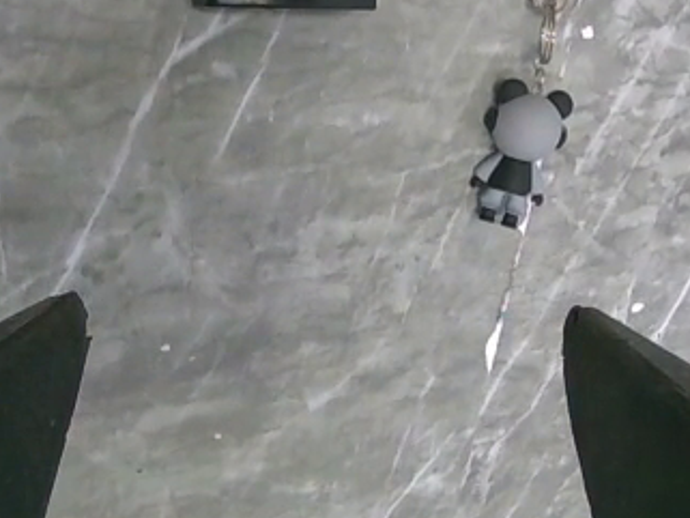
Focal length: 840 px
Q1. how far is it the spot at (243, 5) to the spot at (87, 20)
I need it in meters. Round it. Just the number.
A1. 0.05

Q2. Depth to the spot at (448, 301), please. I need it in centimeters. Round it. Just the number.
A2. 35

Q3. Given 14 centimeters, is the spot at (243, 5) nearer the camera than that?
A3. nope

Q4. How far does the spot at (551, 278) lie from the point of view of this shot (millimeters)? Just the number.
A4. 377

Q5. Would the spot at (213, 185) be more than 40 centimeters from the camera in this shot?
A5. nope

